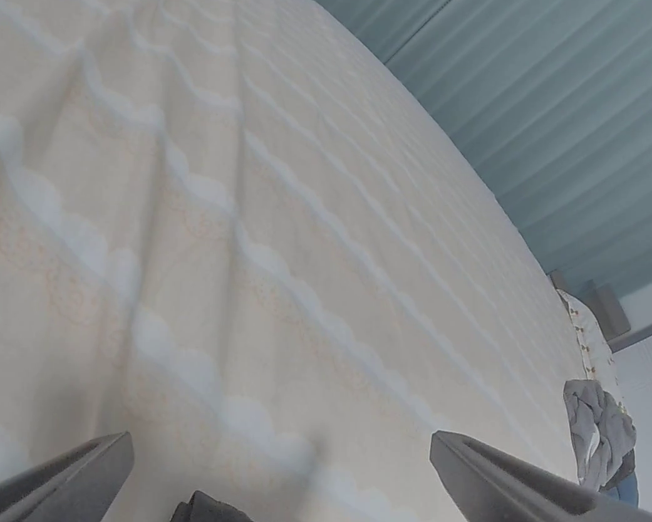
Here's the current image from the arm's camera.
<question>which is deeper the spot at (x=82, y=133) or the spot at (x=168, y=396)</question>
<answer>The spot at (x=82, y=133).</answer>
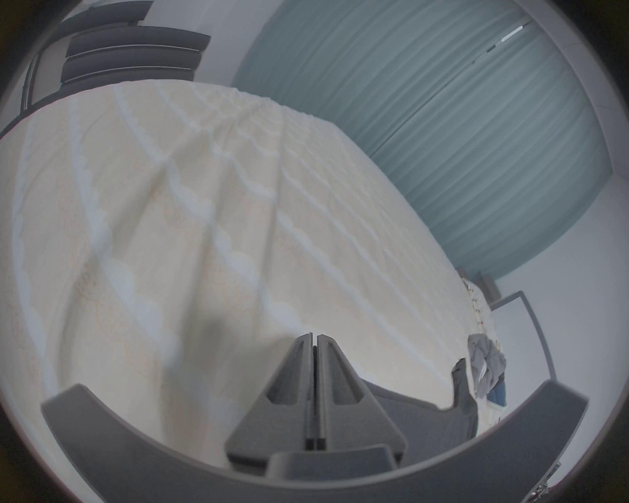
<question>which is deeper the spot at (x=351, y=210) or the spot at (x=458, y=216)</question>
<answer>The spot at (x=458, y=216).</answer>
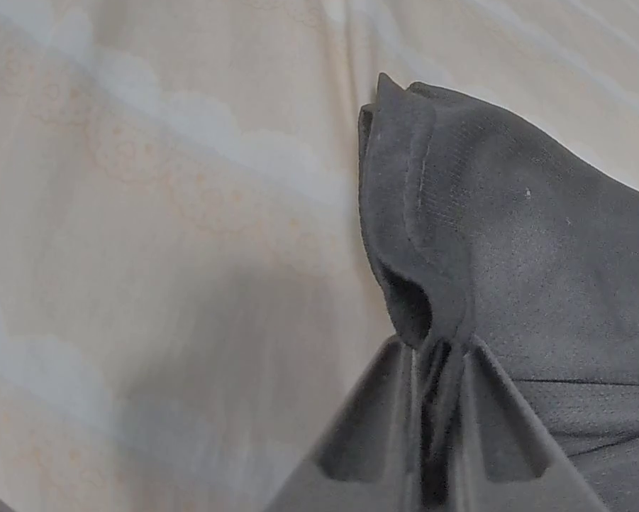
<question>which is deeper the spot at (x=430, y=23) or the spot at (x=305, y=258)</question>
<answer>The spot at (x=430, y=23).</answer>
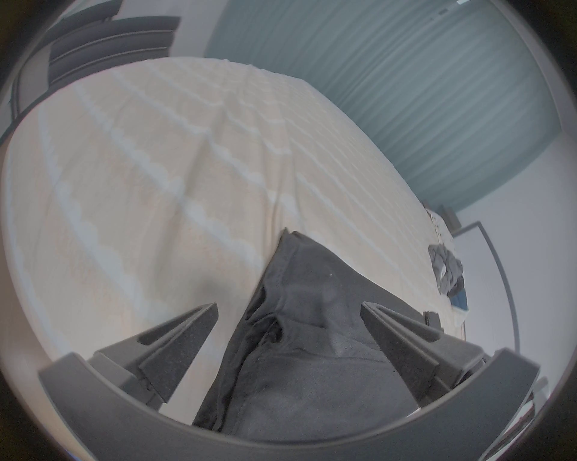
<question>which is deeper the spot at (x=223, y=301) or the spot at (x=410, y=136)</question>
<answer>The spot at (x=410, y=136).</answer>
